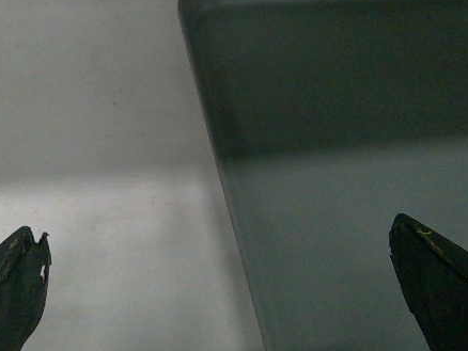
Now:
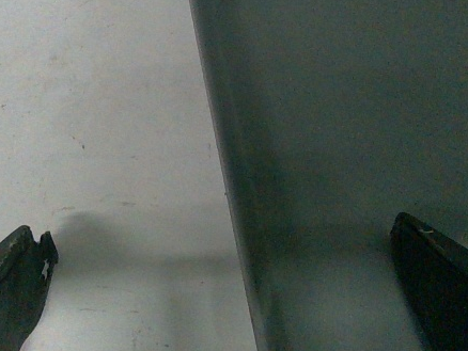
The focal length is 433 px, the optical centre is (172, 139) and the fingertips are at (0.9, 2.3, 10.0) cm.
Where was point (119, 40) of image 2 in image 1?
[132, 44]
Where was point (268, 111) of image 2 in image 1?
[230, 85]
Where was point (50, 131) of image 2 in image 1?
[94, 96]
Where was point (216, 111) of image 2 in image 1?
[197, 83]
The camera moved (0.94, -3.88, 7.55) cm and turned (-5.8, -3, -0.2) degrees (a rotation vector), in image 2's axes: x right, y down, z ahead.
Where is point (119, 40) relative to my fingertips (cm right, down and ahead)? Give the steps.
Same point in image 1: (132, 44)
Lens distortion: small
With the camera's turn undone = (132, 44) rotated by (5.8, 3, 0.2) degrees = (154, -3)
Disparity in y = -3 − 40 = -43 px
Pixels from centre = -3 − 139 = -142 px
Depth = (focal length × move down − pixels from centre × move ahead) ÷ disparity = (433 × (-3.88) − (-142) × 7.55) ÷ (-43) = (-1680.04 − (-1072.1)) ÷ (-43) = -607.94 ÷ (-43) = 14.1 cm
Right of the camera = (x − centre x) × depth ÷ focal length = (119 − 172) × 14.1 ÷ 433 = -1.7 cm
Down from the camera = (y − centre y) × depth ÷ focal length = (40 − 139) × 14.1 ÷ 433 = -3.2 cm
Offset = (right, down, depth) − fingertips = (-1.7, -3.2, 14.1) − (0.9, 2.3, 10.0) = (-2.6, -5.5, 4.1) cm
If I closed now, would that point be between the fingertips? no
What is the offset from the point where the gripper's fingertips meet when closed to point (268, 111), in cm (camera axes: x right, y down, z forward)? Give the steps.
Same point in image 1: (230, 85)
Lens distortion: small
With the camera's turn undone = (230, 85) rotated by (5.8, 3, 0.2) degrees = (255, 39)
Disparity in y = 39 − 111 = -72 px
Pixels from centre = 39 − 139 = -100 px
Depth = (focal length × move down − pixels from centre × move ahead) ÷ disparity = (433 × (-3.88) − (-100) × 7.55) ÷ (-72) = (-1680.04 − (-755)) ÷ (-72) = -925.04 ÷ (-72) = 12.8 cm
Right of the camera = (x − centre x) × depth ÷ focal length = (268 − 172) × 12.8 ÷ 433 = 2.8 cm
Down from the camera = (y − centre y) × depth ÷ focal length = (111 − 139) × 12.8 ÷ 433 = -0.8 cm
Offset = (right, down, depth) − fingertips = (2.8, -0.8, 12.8) − (0.9, 2.3, 10.0) = (1.9, -3.1, 2.8) cm
If I closed now, would that point be between the fingertips? no
